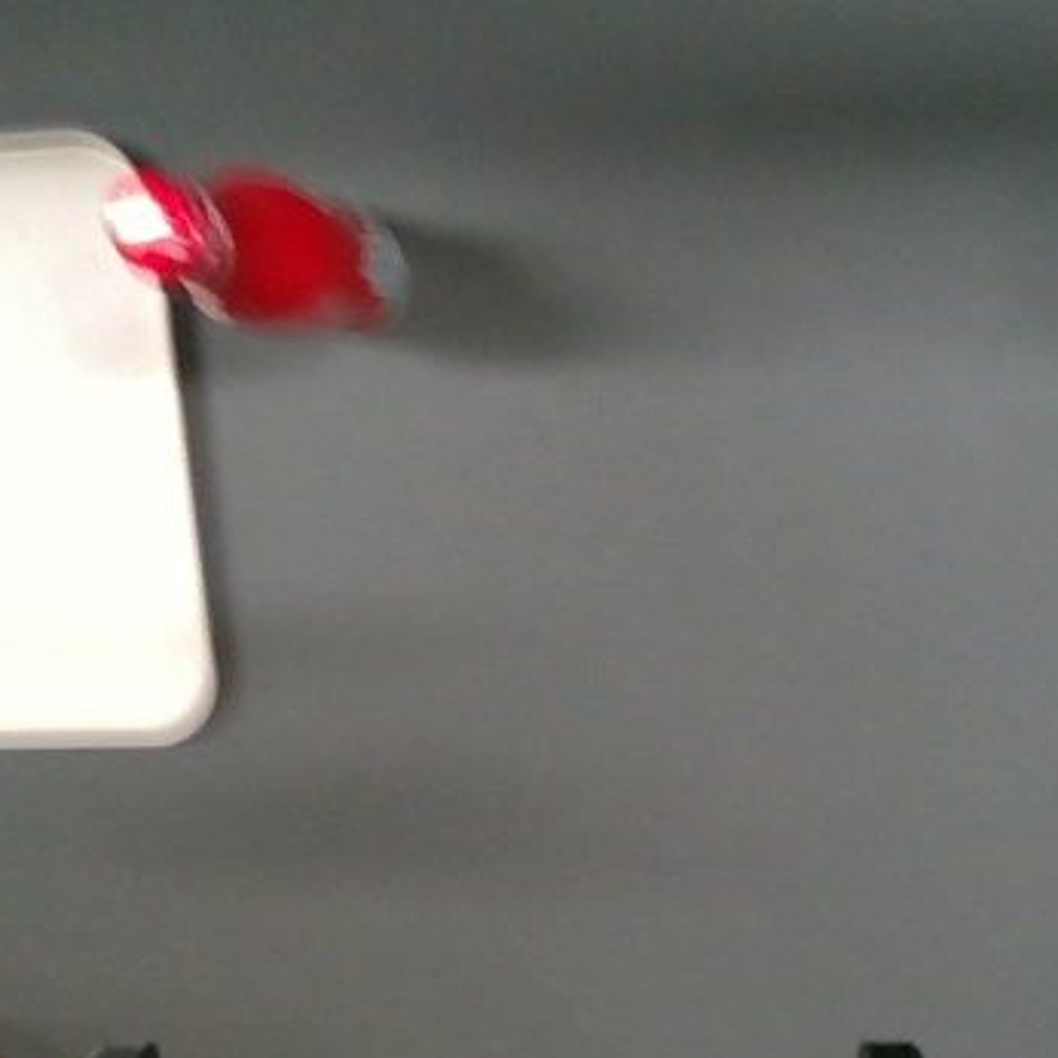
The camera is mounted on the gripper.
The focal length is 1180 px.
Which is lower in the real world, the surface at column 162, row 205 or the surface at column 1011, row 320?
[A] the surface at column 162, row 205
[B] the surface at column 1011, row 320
B
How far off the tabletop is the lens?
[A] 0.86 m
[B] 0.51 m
B
